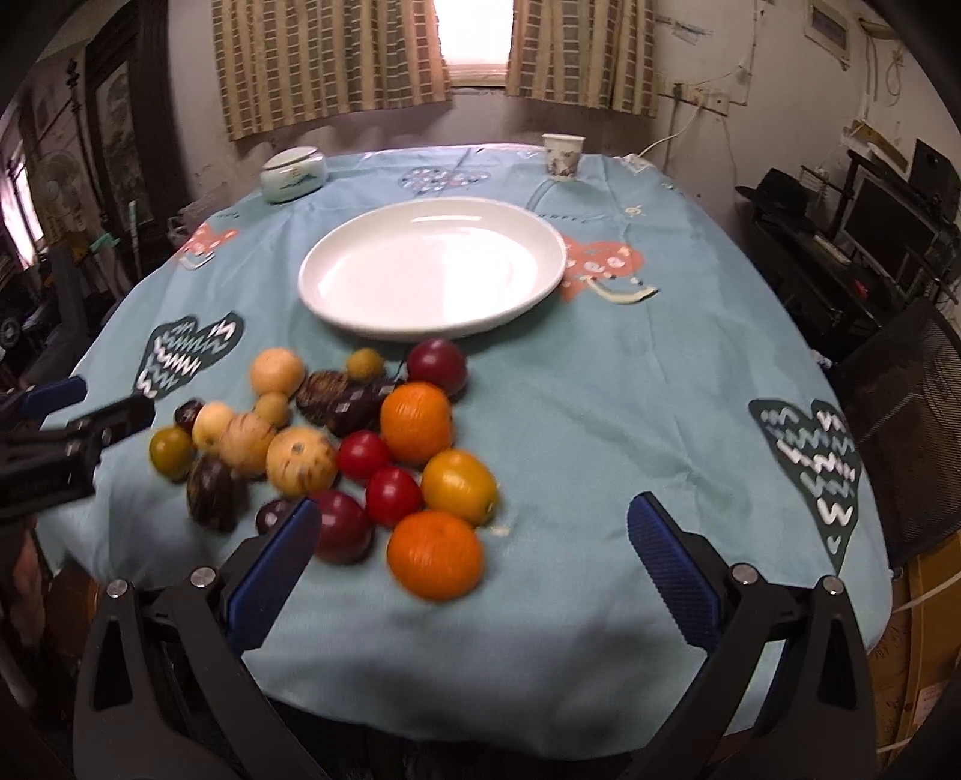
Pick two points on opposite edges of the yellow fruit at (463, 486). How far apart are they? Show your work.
True span ~ 4.1 cm
Endpoints: (423, 471), (497, 499)
Apparent span = sqrt((497 - 423)**2 + (499 - 471)**2) = 79 px
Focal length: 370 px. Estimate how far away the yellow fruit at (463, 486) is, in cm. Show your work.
Distance from the camera = focal length * true span / apparent span = 370 * 4.1 / 79 = 19.2 cm
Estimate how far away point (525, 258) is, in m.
0.355
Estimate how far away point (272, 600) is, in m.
0.071
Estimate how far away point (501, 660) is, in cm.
13.9
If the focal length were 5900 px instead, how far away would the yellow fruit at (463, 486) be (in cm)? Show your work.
Distance from the camera = focal length * true span / apparent span = 5900 * 4.1 / 79 = 306.2 cm
